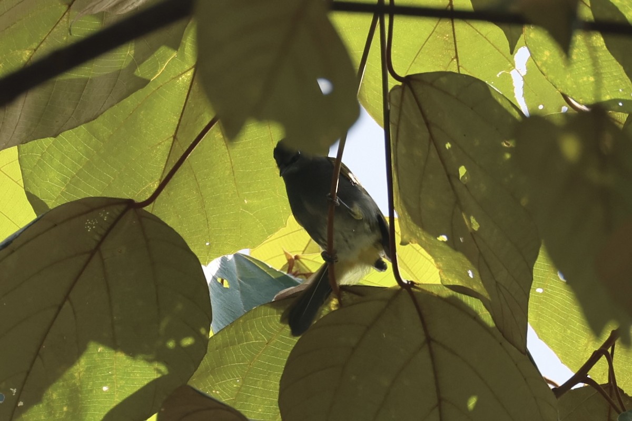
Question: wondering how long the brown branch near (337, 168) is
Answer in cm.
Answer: Roughly 16.6cm.

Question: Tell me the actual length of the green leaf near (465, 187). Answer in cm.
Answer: Roughly 17.4cm.

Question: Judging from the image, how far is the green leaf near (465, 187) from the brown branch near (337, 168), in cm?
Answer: Roughly 8.2cm.

